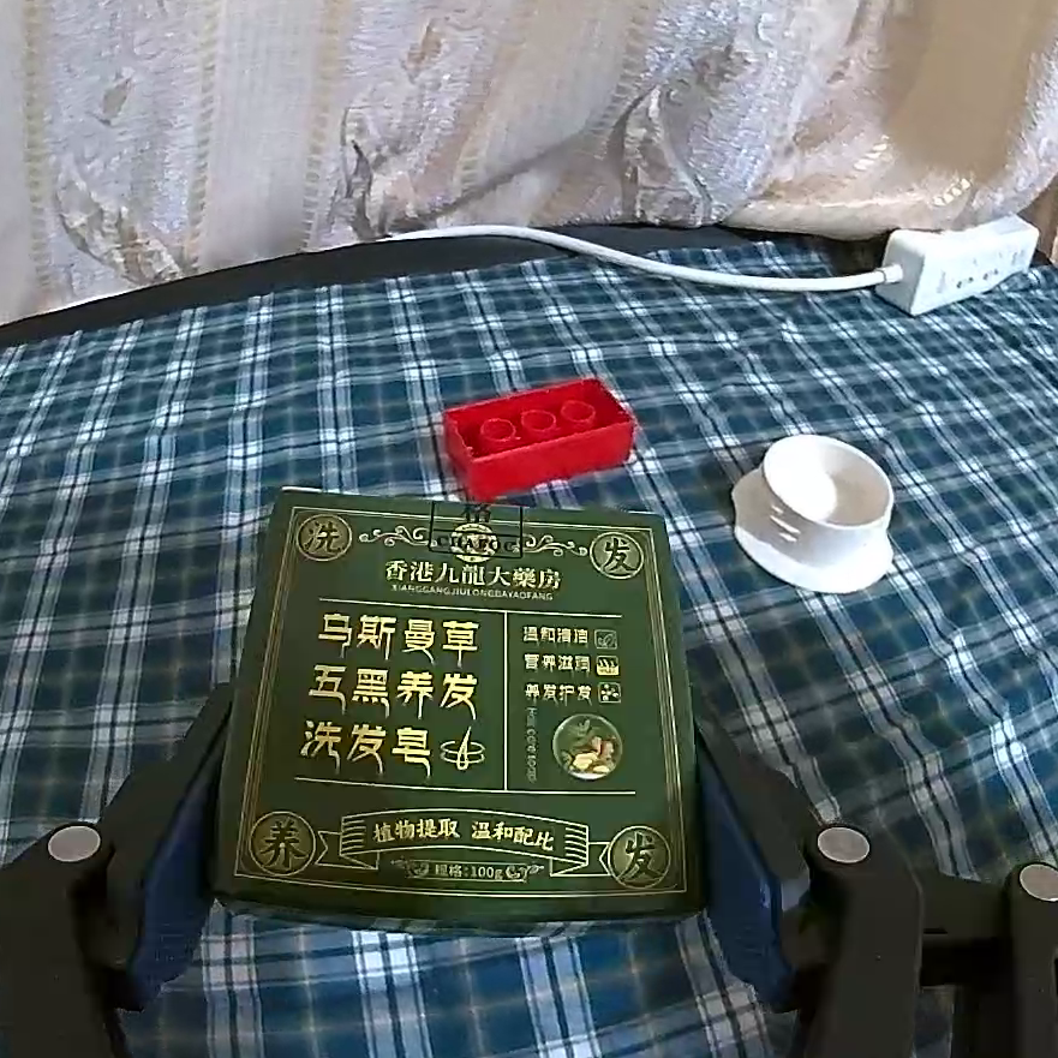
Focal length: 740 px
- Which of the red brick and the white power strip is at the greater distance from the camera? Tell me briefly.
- The white power strip is further away.
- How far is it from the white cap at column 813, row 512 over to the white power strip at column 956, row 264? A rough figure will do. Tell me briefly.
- Around 269 mm, point to point.
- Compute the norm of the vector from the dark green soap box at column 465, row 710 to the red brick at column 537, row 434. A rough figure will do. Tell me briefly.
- Best guess: 176 mm.
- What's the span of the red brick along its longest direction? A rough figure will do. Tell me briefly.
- I'd guess 70 mm.
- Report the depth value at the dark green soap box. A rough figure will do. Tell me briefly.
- I'd estimate 98 mm.
